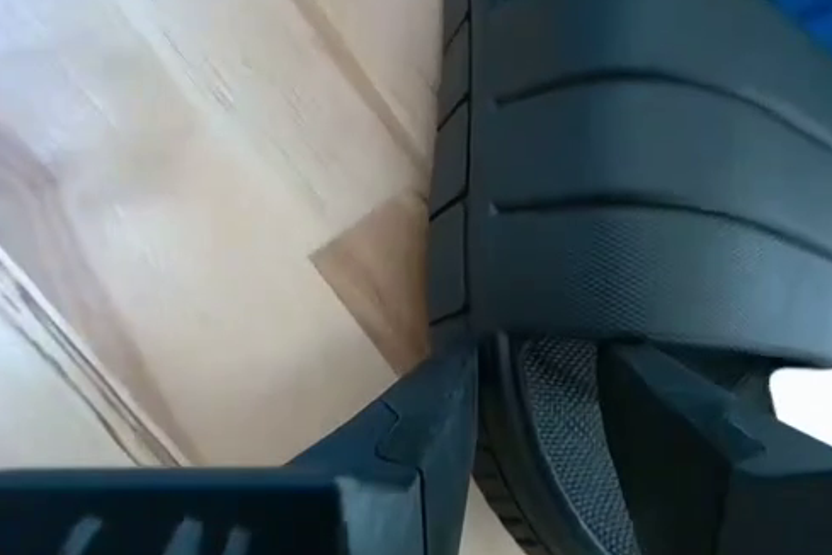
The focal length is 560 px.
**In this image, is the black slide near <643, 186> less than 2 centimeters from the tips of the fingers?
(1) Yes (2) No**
(2) No

